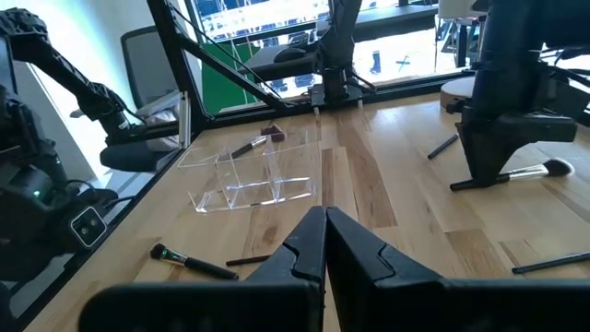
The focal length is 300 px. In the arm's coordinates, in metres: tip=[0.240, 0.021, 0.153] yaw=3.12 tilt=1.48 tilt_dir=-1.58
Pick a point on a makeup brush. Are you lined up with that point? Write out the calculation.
Makeup brush: at (556, 167)
Spot straight below the gripper: below the picture
Gap right in the picture ≈ 0.279 m
Gap up in the picture ≈ 0.237 m
Picture right, in the arm's axes = (cos(yaw), sin(yaw)) = (cos(3.12), sin(3.12)) = (-1.000, 0.022)
Picture up, in the arm's axes = (-sin(yaw), cos(yaw)) = (-0.022, -1.000)
Move = gap right × picture right + gap up × picture up = 0.279 × (-1.000, 0.022) + 0.237 × (-0.022, -1.000) = (-0.284, -0.231) m
Goal = tip + move = (0.240, 0.021) + (-0.284, -0.231) = (-0.044, -0.210) m
Length of the move = √((-0.284)² + (-0.231)²) = 0.366 m
Lined up (within 0.02 m)? 0.366 ≥ 0.02, so no
